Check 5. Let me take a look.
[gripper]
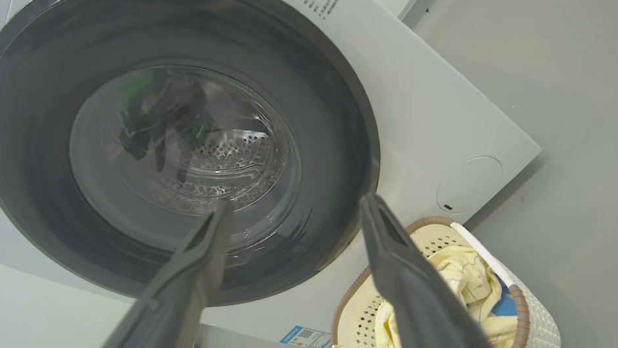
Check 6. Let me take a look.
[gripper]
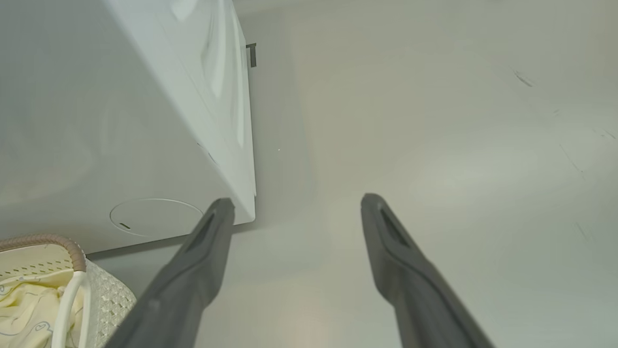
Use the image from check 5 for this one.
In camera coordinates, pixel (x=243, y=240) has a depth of 49 cm.
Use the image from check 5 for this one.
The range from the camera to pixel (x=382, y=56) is 36 cm.
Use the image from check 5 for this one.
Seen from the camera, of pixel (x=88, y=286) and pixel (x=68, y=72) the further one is pixel (x=88, y=286).
